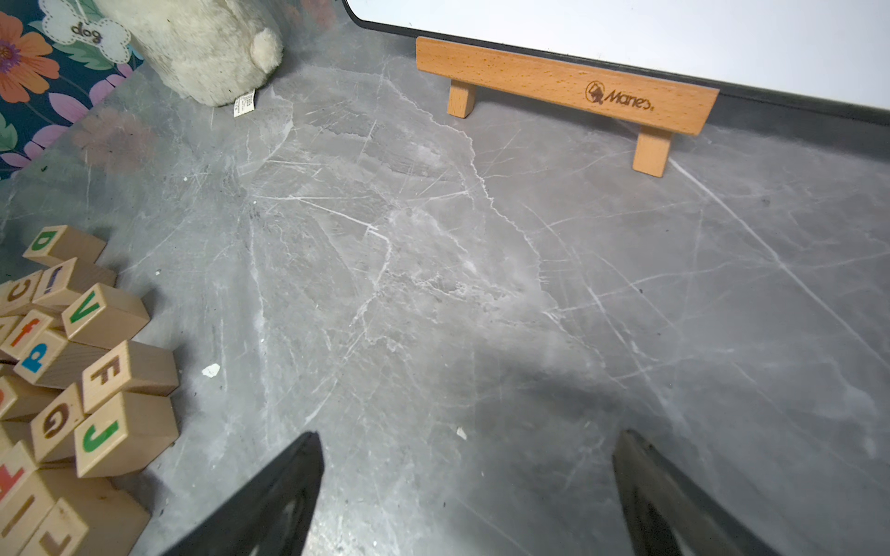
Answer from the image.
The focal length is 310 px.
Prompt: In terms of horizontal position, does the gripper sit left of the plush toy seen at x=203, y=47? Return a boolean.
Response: False

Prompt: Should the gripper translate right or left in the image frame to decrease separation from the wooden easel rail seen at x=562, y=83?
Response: Right.

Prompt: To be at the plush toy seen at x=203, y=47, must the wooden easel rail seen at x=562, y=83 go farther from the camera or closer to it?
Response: Farther.

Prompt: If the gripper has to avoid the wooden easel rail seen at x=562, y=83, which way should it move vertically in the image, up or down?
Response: Down.

